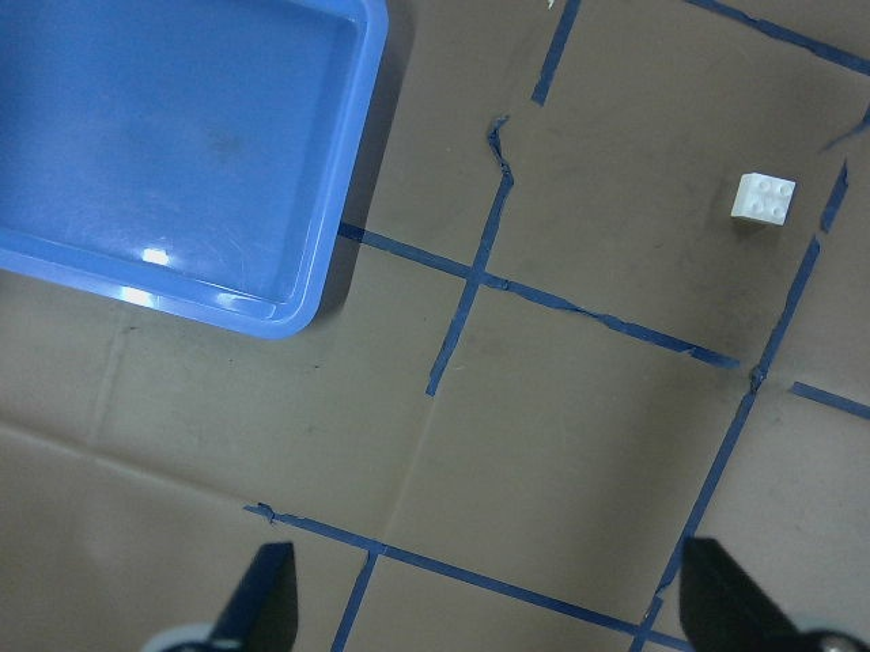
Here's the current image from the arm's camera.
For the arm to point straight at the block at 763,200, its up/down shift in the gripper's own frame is 11.5 cm up.
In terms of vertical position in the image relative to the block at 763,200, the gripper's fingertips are further down.
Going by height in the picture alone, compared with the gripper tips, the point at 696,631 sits lower.
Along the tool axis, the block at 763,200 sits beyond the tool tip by 30.9 cm.
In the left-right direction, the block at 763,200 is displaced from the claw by 22.1 cm right.
